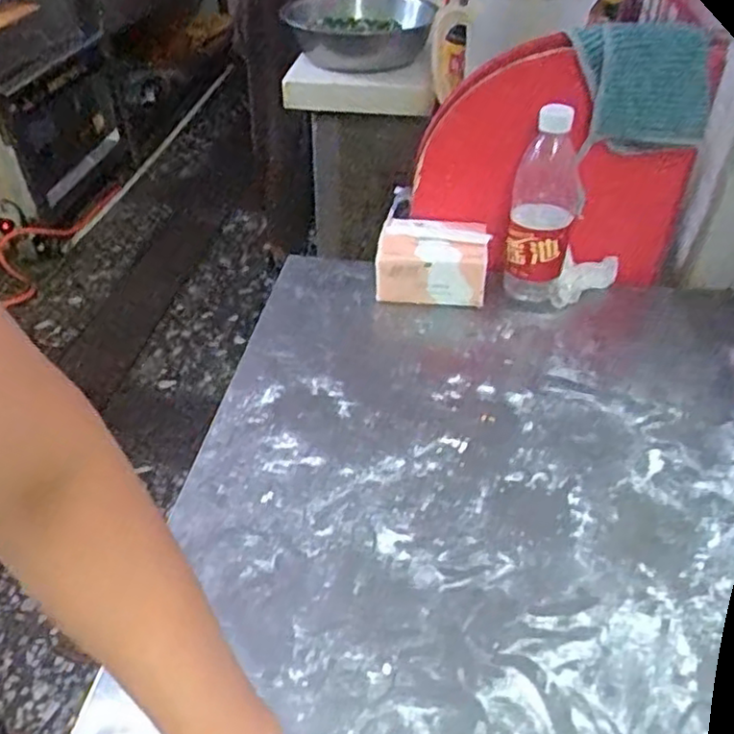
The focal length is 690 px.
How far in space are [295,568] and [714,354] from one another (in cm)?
49.5

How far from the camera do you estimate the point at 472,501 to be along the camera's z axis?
1.881 feet

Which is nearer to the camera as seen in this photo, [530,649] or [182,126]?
[530,649]

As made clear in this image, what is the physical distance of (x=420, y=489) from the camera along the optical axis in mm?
587

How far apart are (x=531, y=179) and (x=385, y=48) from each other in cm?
66.7

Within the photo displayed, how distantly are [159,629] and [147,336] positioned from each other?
1711 millimetres

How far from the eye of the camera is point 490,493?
578 millimetres

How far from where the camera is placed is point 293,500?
0.57 meters

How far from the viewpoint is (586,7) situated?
3.006 ft

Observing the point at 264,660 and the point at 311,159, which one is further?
the point at 311,159

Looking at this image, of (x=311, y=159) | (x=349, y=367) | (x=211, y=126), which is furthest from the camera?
(x=211, y=126)

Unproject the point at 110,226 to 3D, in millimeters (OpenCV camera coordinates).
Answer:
(-931, -512, 2490)

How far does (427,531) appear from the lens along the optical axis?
550 mm

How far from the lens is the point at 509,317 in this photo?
762mm

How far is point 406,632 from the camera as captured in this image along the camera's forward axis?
1.598 feet

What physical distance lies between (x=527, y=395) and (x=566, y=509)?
13.2 cm

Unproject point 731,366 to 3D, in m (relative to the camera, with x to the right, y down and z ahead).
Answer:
(0.375, 0.000, 0.704)

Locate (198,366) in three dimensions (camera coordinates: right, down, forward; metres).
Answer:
(-0.455, -0.001, 1.850)

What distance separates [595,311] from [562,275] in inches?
2.22

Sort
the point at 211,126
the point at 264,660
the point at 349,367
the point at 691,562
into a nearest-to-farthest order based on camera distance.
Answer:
the point at 264,660, the point at 691,562, the point at 349,367, the point at 211,126

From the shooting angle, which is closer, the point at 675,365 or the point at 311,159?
the point at 675,365

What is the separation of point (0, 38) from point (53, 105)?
0.26 metres

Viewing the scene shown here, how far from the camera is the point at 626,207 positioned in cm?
81.6
